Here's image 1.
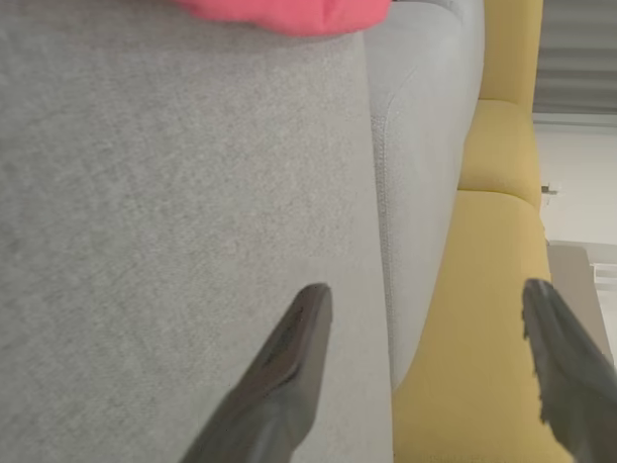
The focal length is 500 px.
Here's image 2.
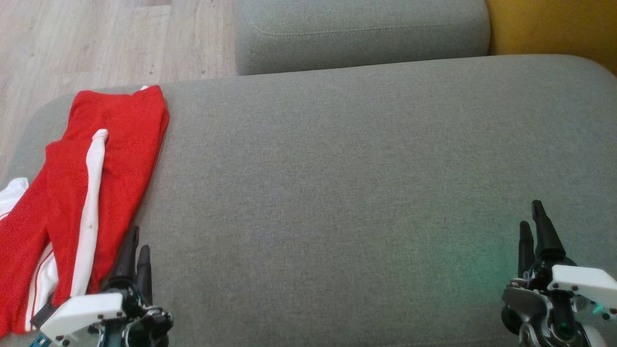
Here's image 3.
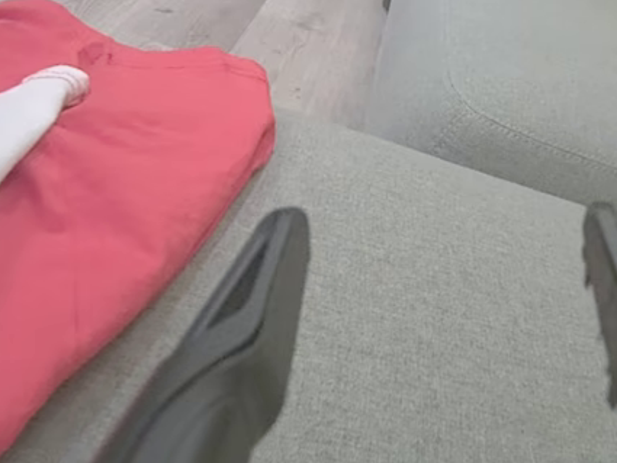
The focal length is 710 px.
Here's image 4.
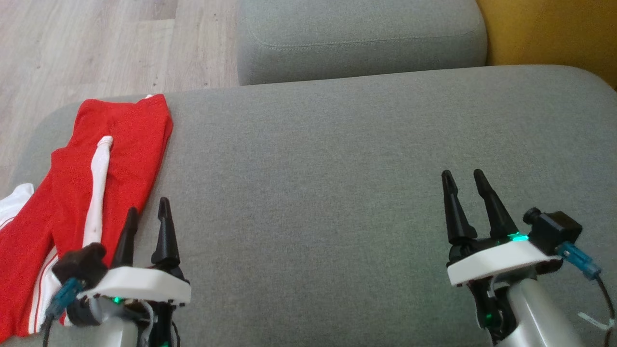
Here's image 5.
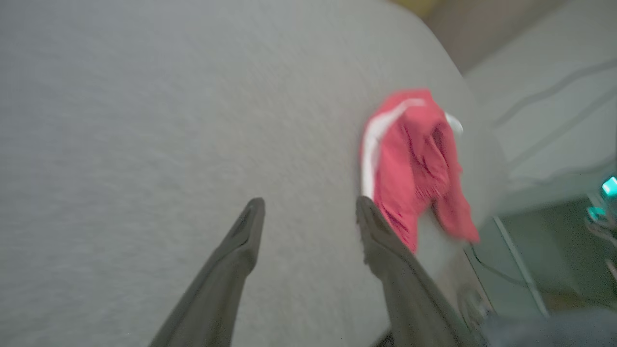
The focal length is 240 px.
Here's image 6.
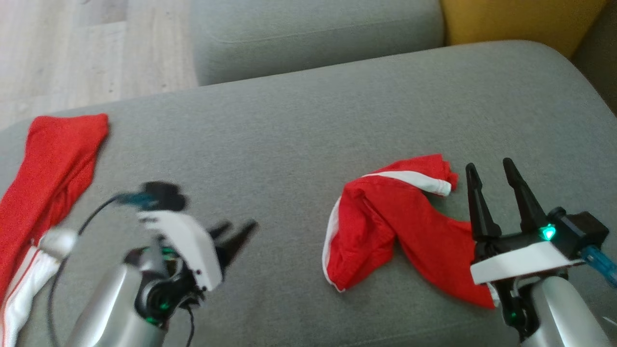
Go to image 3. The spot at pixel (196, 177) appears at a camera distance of 313 millimetres.
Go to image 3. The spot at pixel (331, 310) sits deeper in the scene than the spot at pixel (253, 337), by 221 millimetres.
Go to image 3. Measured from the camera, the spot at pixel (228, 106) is 369 millimetres away.
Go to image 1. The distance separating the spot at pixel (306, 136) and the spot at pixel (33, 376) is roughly 165 millimetres.
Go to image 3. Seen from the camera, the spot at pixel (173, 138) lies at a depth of 328 millimetres.
